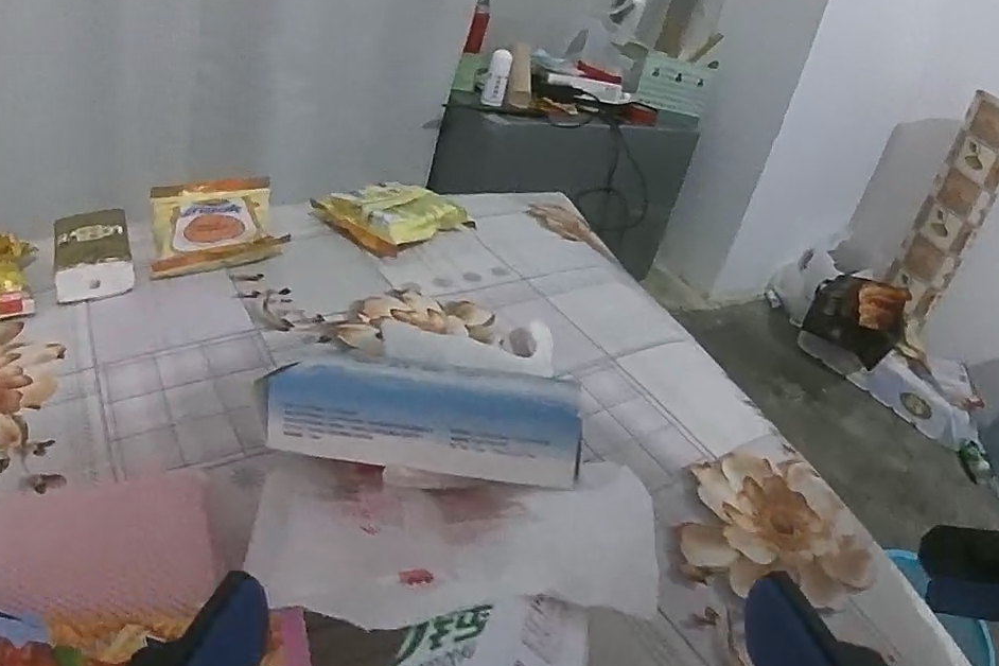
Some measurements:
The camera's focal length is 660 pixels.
(1) Let me know the length of the cardboard box located at (501, 426). A rough figure will do. Tell me briefly.
Solution: close to 132 mm
(2) How far back from the lens is the cardboard box located at (501, 426)? A rough figure will do. Tell me briefly.
Solution: 260 mm from the camera.
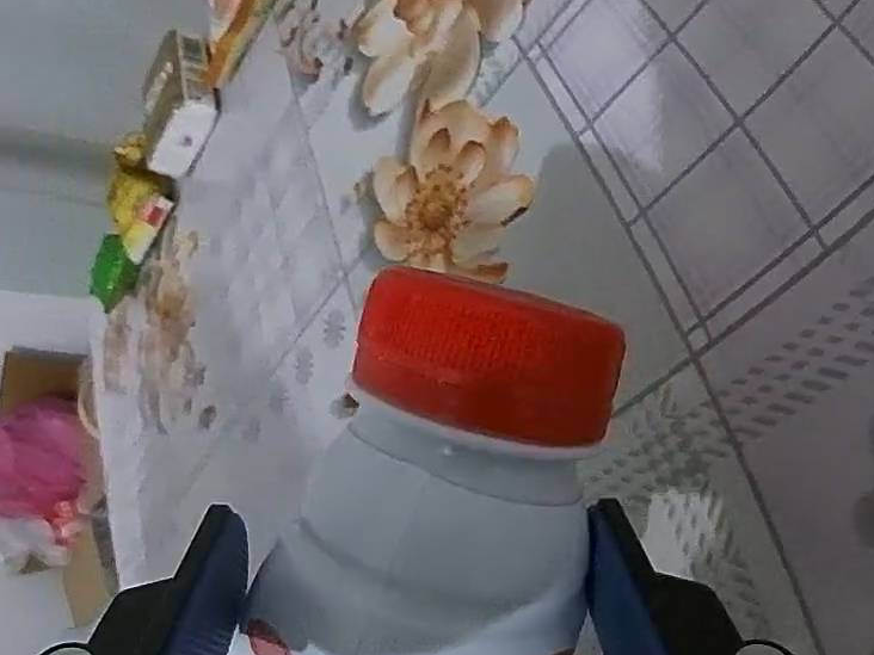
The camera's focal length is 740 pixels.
(3) Let me know the length of the red cap. A rough figure will do. Tell me briefly.
Solution: close to 39 mm
(4) How far back from the lens is the red cap? A rough figure will do. Tell me briefly.
Solution: 99 mm from the camera.
